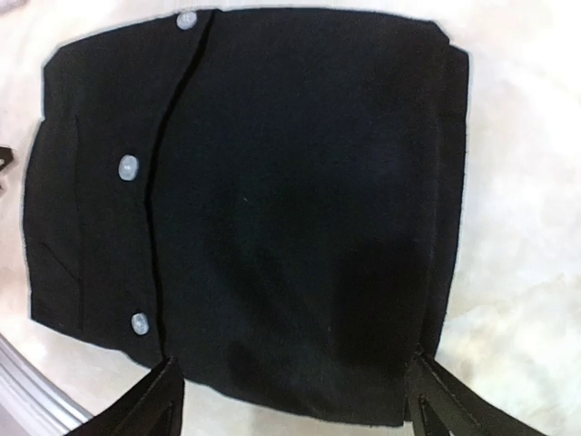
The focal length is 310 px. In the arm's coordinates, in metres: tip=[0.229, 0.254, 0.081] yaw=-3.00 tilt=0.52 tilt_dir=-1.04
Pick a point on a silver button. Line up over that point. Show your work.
Silver button: at (140, 324)
Where the gripper would land: (315, 334)
Gap right in the picture ≈ -0.095 m
Gap up in the picture ≈ -0.002 m
Picture right, in the arm's axes = (cos(yaw), sin(yaw)) = (cos(-3.00), sin(-3.00)) = (-0.990, -0.141)
Picture up, in the arm's axes = (-sin(yaw), cos(yaw)) = (0.141, -0.990)
Move = gap right · picture right + gap up · picture up = -0.095 · (-0.990, -0.141) + (-0.002) · (0.141, -0.990) = (0.094, 0.015) m
New position = tip + move = (0.229, 0.254) + (0.094, 0.015) = (0.323, 0.269) m
Length of the move = √(0.094² + 0.015²) = 0.095 m
Lined up before the move (within 0.02 m)? 0.095 ≥ 0.02, so no
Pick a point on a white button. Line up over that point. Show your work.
White button: at (186, 18)
Where the gripper would land: (315, 334)
Gap right in the picture ≈ -0.064 m
Gap up in the picture ≈ 0.167 m
Picture right, in the arm's axes = (cos(yaw), sin(yaw)) = (cos(-3.00), sin(-3.00)) = (-0.990, -0.141)
Picture up, in the arm's axes = (-sin(yaw), cos(yaw)) = (0.141, -0.990)
Move = gap right · picture right + gap up · picture up = -0.064 · (-0.990, -0.141) + 0.167 · (0.141, -0.990) = (0.087, -0.156) m
New position = tip + move = (0.229, 0.254) + (0.087, -0.156) = (0.316, 0.098) m
Length of the move = √(0.087² + (-0.156)²) = 0.179 m
Lined up before the move (within 0.02 m)? 0.179 ≥ 0.02, so no
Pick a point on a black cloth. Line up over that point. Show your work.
Black cloth: at (279, 238)
Where the gripper would land: (315, 334)
Gap right in the picture ≈ -0.016 m
Gap up in the picture ≈ 0.046 m
Picture right, in the arm's axes = (cos(yaw), sin(yaw)) = (cos(-3.00), sin(-3.00)) = (-0.990, -0.141)
Picture up, in the arm's axes = (-sin(yaw), cos(yaw)) = (0.141, -0.990)
Move = gap right · picture right + gap up · picture up = -0.016 · (-0.990, -0.141) + 0.046 · (0.141, -0.990) = (0.022, -0.043) m
New position = tip + move = (0.229, 0.254) + (0.022, -0.043) = (0.251, 0.211) m
Length of the move = √(0.022² + (-0.043)²) = 0.048 m
Lined up before the move (within 0.02 m)? 0.048 ≥ 0.02, so no
